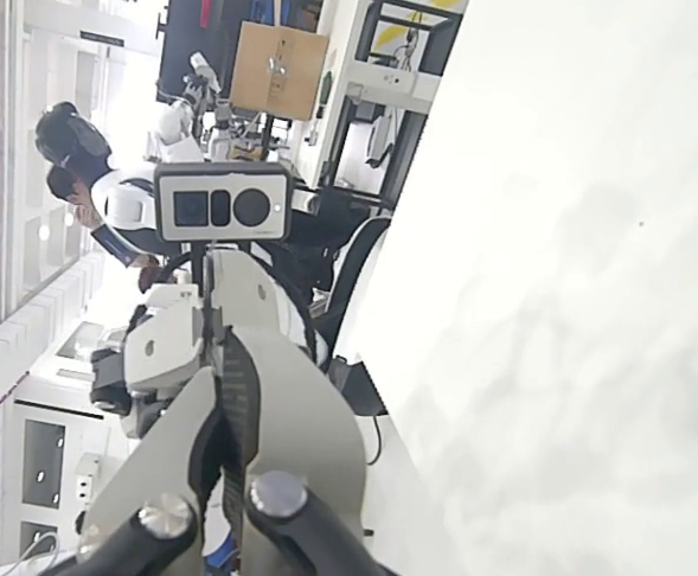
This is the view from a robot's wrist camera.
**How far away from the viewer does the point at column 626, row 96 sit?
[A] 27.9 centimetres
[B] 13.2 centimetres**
[A] 27.9 centimetres

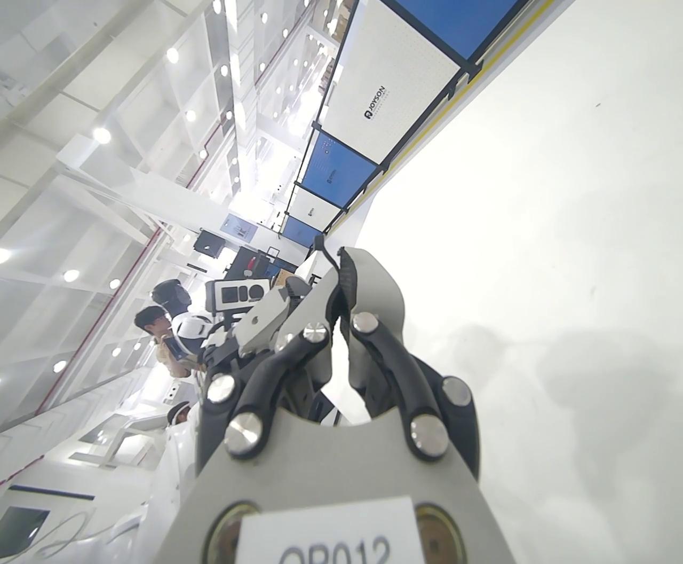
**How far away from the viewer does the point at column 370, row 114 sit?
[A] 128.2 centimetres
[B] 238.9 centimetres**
[B] 238.9 centimetres

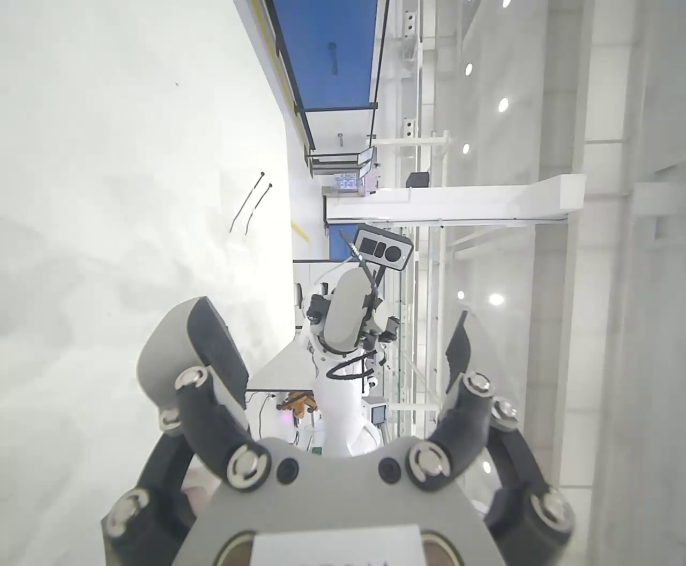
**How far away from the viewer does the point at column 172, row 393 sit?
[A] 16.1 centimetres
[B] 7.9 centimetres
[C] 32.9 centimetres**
[B] 7.9 centimetres

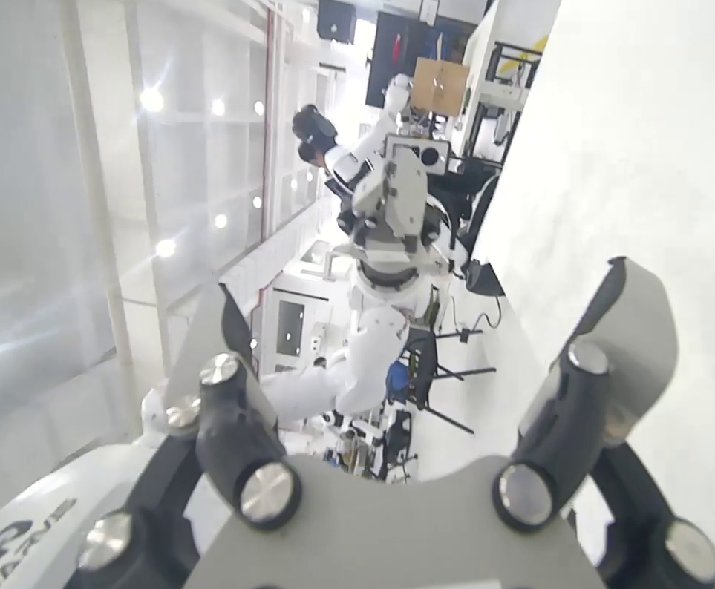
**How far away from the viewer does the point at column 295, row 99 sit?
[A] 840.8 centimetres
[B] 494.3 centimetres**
[B] 494.3 centimetres

